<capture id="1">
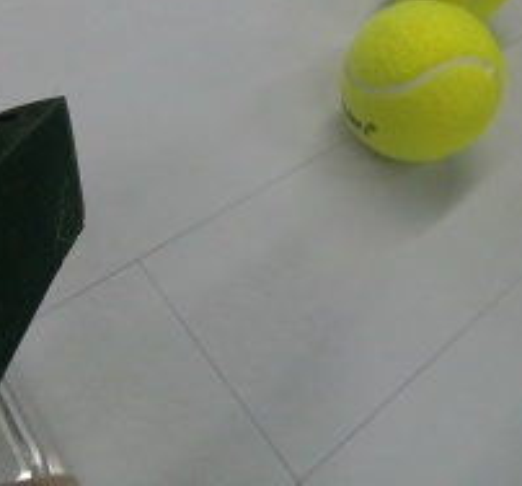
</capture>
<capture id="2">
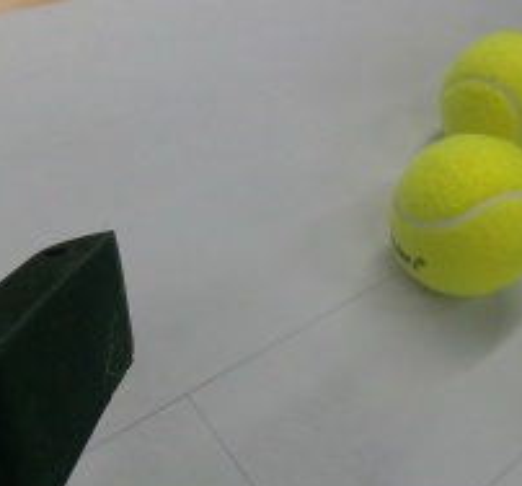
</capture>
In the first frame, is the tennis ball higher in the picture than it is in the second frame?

yes

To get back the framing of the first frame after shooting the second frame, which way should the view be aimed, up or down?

down

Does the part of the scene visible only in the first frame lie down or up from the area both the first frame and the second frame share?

down

